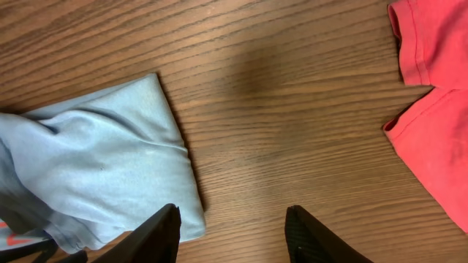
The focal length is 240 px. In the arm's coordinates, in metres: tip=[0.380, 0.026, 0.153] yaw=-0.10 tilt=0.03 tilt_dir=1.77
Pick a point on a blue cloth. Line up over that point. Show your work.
Blue cloth: pixel (96, 168)
Going straight down, the gripper lands at: (234, 104)
Offset right in the picture ≈ -0.144 m
Offset up in the picture ≈ -0.064 m
Picture right, in the arm's axes = (cos(yaw), sin(yaw)) = (cos(-0.10), sin(-0.10)) = (0.995, -0.100)
Picture up, in the arm's axes = (-sin(yaw), cos(yaw)) = (0.100, 0.995)
Move = offset right × picture right + offset up × picture up = -0.144 × (0.995, -0.100) + (-0.064) × (0.100, 0.995) = (-0.150, -0.049) m
Goal = tip + move = (0.380, 0.026) + (-0.150, -0.049) = (0.230, -0.023) m
Length of the move = √((-0.150)² + (-0.049)²) = 0.158 m
Already lined up (within 0.02 m)? 0.158 ≥ 0.02, so no
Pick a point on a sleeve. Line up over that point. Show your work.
Sleeve: pixel (429, 21)
Going straight down, the gripper lands at: (234, 104)
Offset right in the picture ≈ 0.166 m
Offset up in the picture ≈ 0.078 m
Picture right, in the arm's axes = (cos(yaw), sin(yaw)) = (cos(-0.10), sin(-0.10)) = (0.995, -0.100)
Picture up, in the arm's axes = (-sin(yaw), cos(yaw)) = (0.100, 0.995)
Move = offset right × picture right + offset up × picture up = 0.166 × (0.995, -0.100) + 0.078 × (0.100, 0.995) = (0.173, 0.061) m
Goal = tip + move = (0.380, 0.026) + (0.173, 0.061) = (0.553, 0.087) m
Length of the move = √(0.173² + 0.061²) = 0.183 m
Already lined up (within 0.02 m)? 0.183 ≥ 0.02, so no
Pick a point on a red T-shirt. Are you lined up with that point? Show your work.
Red T-shirt: pixel (426, 132)
Going straight down, the gripper lands at: (234, 104)
Offset right in the picture ≈ 0.198 m
Offset up in the picture ≈ -0.026 m
Picture right, in the arm's axes = (cos(yaw), sin(yaw)) = (cos(-0.10), sin(-0.10)) = (0.995, -0.100)
Picture up, in the arm's axes = (-sin(yaw), cos(yaw)) = (0.100, 0.995)
Move = offset right × picture right + offset up × picture up = 0.198 × (0.995, -0.100) + (-0.026) × (0.100, 0.995) = (0.194, -0.046) m
Goal = tip + move = (0.380, 0.026) + (0.194, -0.046) = (0.574, -0.020) m
Length of the move = √(0.194² + (-0.046)²) = 0.199 m
Lined up (within 0.02 m)? 0.199 ≥ 0.02, so no
